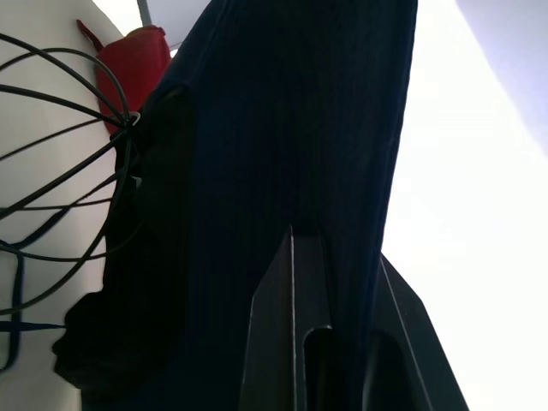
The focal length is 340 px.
What is the depth value of the surface at x=193, y=71?
A) 302 mm B) 142 mm
Answer:
B
The surface at x=298, y=206 is how far from the camera?
A) 157 mm B) 75 mm C) 109 mm
Answer:
C
Tell me the distance between the surface at x=298, y=206 and the surface at x=193, y=71.
A) 78 mm B) 110 mm
Answer:
A
Which is farther away in this picture, the surface at x=255, y=143 or the surface at x=395, y=43?
A) the surface at x=395, y=43 B) the surface at x=255, y=143
Answer:
B
Estimate the distance between the camera and the surface at x=376, y=163.
A) 65 mm B) 116 mm
Answer:
A
What depth does the camera see the surface at x=293, y=285 at?
A) 143 mm B) 66 mm C) 668 mm D) 309 mm
Answer:
B
I'd like the distance from the camera to the surface at x=397, y=74.
A) 64 mm B) 124 mm
Answer:
A
Tell me the distance between the surface at x=397, y=74 and the surface at x=293, y=285.
A) 45 mm B) 26 mm C) 80 mm D) 140 mm
Answer:
A
